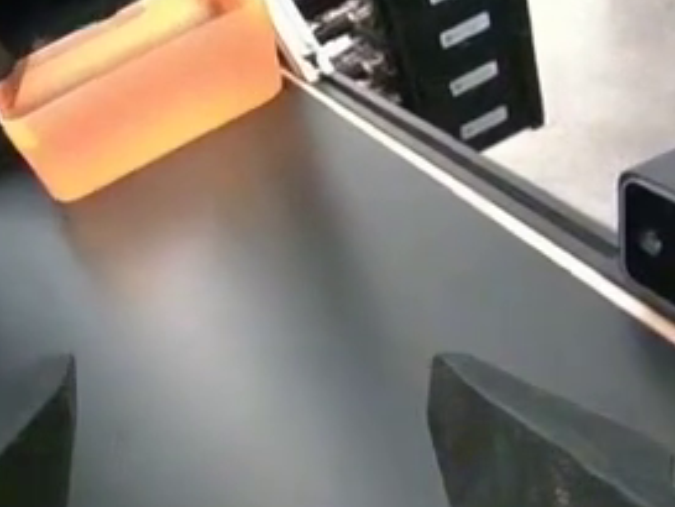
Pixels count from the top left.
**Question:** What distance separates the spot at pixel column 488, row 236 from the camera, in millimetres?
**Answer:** approximately 359 millimetres

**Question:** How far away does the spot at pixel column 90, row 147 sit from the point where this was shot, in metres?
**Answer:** approximately 0.48 metres

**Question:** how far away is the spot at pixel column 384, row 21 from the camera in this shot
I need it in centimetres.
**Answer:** approximately 66 centimetres

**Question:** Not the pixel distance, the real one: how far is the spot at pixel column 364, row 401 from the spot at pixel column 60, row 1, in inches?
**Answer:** approximately 7 inches

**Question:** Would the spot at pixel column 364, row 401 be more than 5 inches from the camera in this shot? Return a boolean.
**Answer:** true

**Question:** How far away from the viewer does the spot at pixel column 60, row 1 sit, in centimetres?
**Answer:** approximately 16 centimetres

